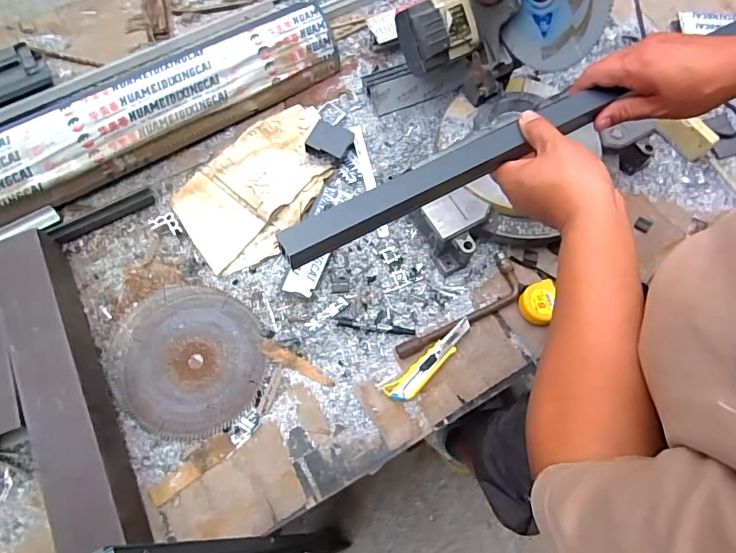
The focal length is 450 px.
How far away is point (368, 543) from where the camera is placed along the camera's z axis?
1.237 metres

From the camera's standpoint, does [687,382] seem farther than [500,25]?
No

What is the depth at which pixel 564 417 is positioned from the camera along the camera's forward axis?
0.320 m

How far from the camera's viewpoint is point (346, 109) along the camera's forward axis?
0.905 metres

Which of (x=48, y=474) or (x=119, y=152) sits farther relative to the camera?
(x=119, y=152)

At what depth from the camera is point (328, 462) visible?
67.9 centimetres

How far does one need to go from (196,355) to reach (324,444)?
259 mm

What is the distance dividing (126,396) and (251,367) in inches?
8.08

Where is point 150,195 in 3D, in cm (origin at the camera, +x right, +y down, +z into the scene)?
(-40.4, -15.0, 83.1)

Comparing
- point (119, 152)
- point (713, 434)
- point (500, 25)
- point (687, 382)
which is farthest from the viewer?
point (119, 152)

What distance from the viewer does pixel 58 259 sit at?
2.485 feet

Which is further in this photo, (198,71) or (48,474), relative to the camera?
(198,71)

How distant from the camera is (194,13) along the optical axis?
0.981m

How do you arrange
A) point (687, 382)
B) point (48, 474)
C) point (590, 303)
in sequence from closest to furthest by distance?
point (687, 382)
point (590, 303)
point (48, 474)

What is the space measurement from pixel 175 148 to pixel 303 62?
0.298 m

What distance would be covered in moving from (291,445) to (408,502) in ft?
2.498

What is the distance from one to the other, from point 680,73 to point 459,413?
51.9cm

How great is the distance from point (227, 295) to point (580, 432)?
0.629 m

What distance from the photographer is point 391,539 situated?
1.247 m

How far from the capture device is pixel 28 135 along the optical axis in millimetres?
745

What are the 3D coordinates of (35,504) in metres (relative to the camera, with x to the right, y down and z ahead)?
(-0.497, 0.341, 0.669)

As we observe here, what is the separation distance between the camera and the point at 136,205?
2.694 feet

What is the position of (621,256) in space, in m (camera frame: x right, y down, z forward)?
(0.209, -0.016, 0.369)
